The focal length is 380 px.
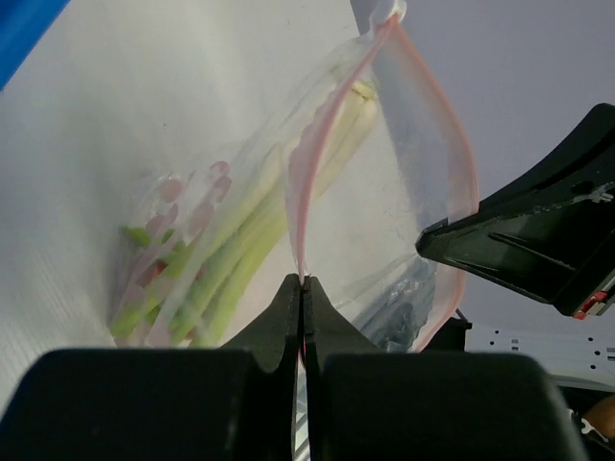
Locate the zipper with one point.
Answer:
[296, 182]

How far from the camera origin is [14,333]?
0.943 ft

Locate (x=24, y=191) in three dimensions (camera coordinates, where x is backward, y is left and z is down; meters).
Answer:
(-0.304, 0.234, -0.035)

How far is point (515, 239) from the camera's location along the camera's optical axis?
199 millimetres

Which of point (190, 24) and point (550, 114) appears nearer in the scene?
point (190, 24)

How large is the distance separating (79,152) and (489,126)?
0.705m

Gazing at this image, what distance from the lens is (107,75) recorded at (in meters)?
0.366

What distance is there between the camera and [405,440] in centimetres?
2.9

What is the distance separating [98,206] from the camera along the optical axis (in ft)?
1.130

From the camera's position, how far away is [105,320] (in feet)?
1.100

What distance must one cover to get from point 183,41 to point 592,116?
41.6 centimetres

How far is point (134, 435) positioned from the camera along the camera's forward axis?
2.9 centimetres

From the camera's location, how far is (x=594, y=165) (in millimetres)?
182

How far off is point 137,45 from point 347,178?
14.40 inches

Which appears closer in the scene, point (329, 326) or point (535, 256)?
point (329, 326)

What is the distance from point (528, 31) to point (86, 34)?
68.6 centimetres

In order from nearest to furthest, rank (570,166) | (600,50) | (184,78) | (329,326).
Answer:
(329,326) → (570,166) → (184,78) → (600,50)

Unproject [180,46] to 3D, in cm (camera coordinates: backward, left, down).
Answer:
(-43.3, 15.0, -21.9)
